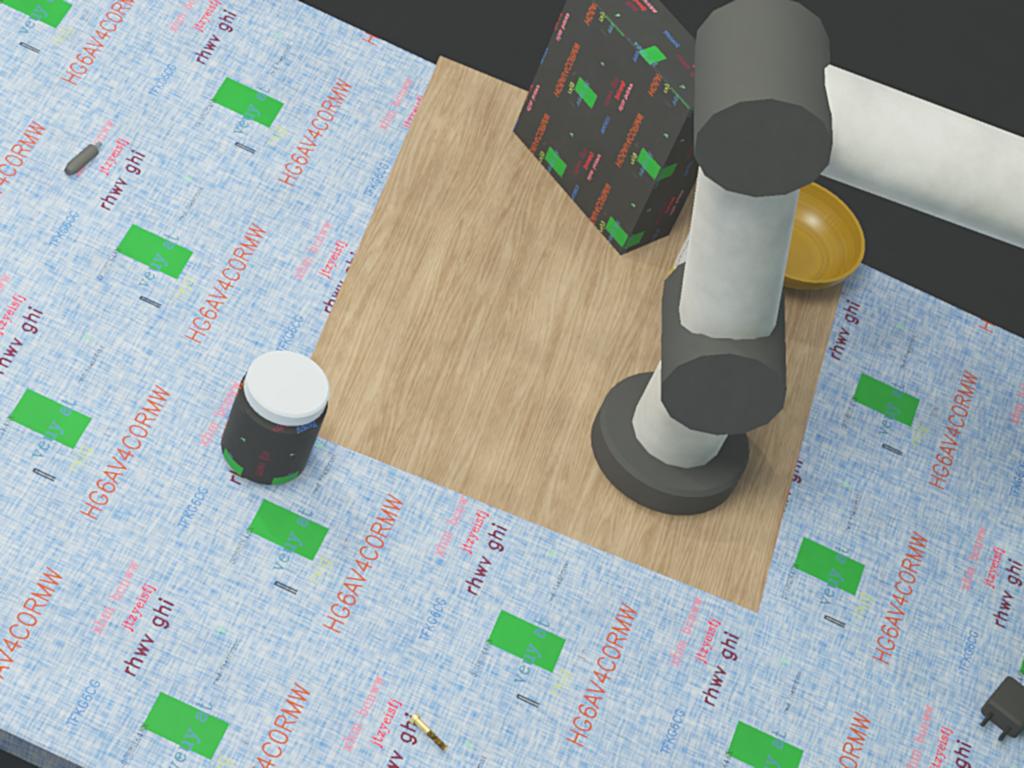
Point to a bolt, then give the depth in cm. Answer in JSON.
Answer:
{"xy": [428, 731], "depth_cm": 232.6}

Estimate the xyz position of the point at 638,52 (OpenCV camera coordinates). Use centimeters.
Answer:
(11.2, -29.3, 260.7)

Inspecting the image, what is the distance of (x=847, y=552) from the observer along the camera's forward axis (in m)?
2.58

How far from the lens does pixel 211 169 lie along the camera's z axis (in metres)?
2.65

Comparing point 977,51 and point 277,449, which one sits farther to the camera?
point 977,51

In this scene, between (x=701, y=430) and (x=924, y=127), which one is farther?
(x=701, y=430)

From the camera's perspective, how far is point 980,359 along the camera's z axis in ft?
9.11

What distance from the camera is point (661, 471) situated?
8.294 ft

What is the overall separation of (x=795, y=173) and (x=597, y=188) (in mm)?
500

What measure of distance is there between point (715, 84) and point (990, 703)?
62.1 cm

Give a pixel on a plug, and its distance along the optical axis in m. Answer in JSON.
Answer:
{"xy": [82, 158], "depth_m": 2.594}

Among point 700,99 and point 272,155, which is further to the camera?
point 272,155

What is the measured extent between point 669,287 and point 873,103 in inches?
12.20

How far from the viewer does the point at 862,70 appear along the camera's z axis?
3.95m

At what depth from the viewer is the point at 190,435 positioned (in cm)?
245.2

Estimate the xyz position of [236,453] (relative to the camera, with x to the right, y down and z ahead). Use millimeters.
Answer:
(-226, 57, 2420)

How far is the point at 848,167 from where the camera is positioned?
2.25 meters

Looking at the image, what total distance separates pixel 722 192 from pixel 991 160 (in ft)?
0.68

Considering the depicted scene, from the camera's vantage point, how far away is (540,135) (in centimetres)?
275.6
